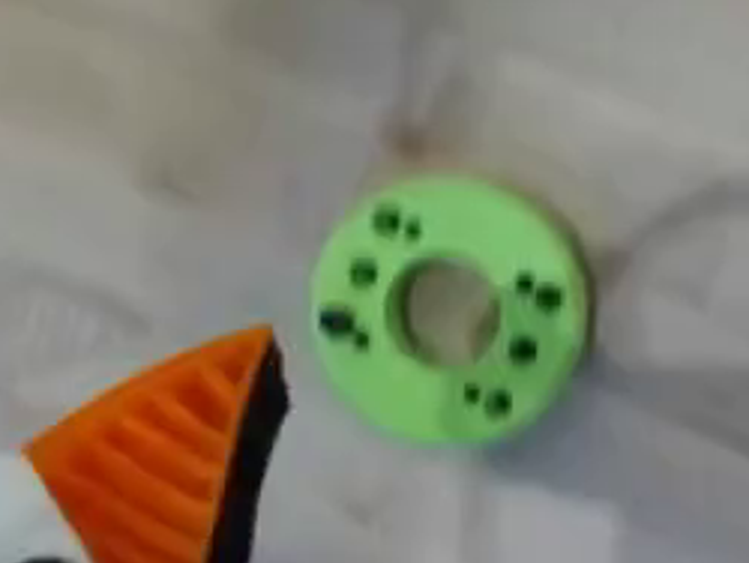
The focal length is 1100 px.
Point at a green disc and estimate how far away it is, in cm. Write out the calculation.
Pixel: (438, 223)
Opposite edges: (316, 311), (588, 311)
Apparent span = 588 - 316 = 272 px
Real span ≈ 8.8 cm
Depth = focal length · real span / apparent span = 1100 · 8.8 / 272 = 35.6 cm
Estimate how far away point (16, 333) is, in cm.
39.4
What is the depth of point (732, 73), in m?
0.344
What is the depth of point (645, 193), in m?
0.350
